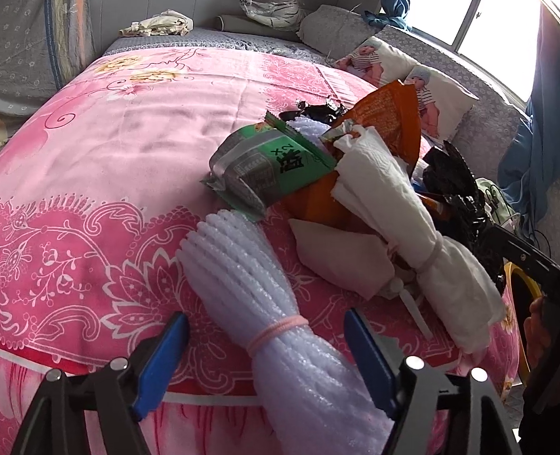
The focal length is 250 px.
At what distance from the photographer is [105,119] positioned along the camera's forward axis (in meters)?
0.219

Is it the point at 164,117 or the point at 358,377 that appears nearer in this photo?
the point at 358,377

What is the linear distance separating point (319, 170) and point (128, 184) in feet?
0.470

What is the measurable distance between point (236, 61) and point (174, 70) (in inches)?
5.32

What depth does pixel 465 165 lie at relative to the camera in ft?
0.552

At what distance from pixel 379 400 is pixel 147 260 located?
0.461 ft

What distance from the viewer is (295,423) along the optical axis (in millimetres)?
73

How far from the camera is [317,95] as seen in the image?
1.235 ft

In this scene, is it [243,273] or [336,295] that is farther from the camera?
[336,295]

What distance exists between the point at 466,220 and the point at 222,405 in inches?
7.69

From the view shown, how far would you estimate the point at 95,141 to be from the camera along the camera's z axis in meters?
0.193

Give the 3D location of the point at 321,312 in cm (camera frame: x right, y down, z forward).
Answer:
(2.5, 5.0, 13.9)

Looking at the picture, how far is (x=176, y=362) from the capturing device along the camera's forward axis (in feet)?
0.299

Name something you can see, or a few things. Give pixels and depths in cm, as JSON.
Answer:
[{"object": "pink bed cover", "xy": [104, 168], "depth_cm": 17.2}]

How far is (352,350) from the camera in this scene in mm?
99

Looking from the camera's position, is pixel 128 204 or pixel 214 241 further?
pixel 128 204

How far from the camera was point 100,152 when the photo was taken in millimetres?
184

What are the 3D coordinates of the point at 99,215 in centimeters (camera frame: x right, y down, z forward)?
(-12.8, -1.2, 14.4)
